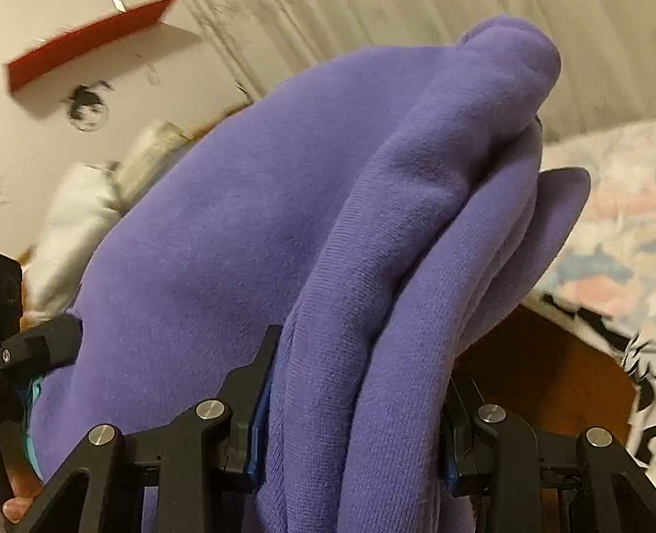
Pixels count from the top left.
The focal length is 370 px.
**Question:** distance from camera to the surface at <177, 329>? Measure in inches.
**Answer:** 5.4 inches

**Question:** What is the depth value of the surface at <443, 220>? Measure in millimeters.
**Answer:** 98 millimeters

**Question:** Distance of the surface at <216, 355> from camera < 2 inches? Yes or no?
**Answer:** No

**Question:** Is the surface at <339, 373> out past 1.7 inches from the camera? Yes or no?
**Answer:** Yes

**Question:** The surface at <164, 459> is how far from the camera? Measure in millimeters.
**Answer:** 67 millimeters

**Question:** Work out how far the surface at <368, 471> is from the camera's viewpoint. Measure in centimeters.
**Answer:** 7.2 centimeters

